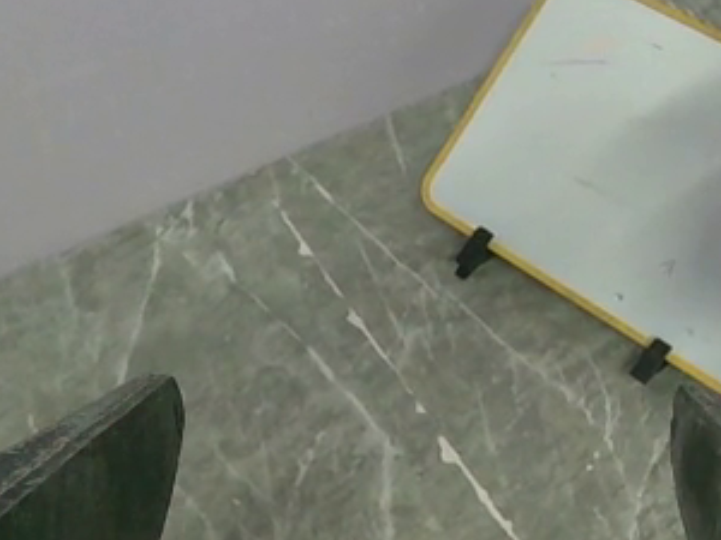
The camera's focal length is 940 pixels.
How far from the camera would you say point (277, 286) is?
68.9 centimetres or so.

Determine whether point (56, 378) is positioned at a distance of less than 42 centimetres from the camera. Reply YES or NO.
NO

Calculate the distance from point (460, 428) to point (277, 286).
About 17.1 centimetres.

